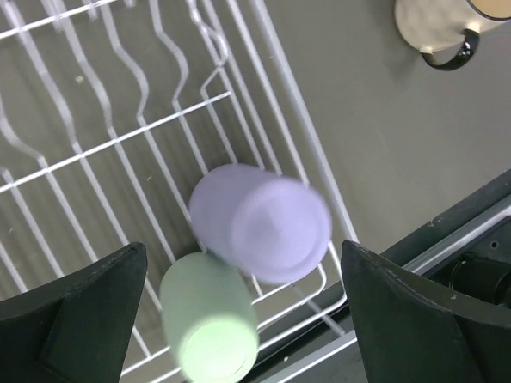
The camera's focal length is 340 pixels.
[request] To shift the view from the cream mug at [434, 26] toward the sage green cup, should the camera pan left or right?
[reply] Left
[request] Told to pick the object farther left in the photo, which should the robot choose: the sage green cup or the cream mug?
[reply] The sage green cup
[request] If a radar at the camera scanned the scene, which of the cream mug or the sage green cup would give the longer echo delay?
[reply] The cream mug
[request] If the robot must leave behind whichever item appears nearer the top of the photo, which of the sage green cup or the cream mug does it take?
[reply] The sage green cup
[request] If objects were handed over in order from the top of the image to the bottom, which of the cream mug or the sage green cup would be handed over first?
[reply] The cream mug
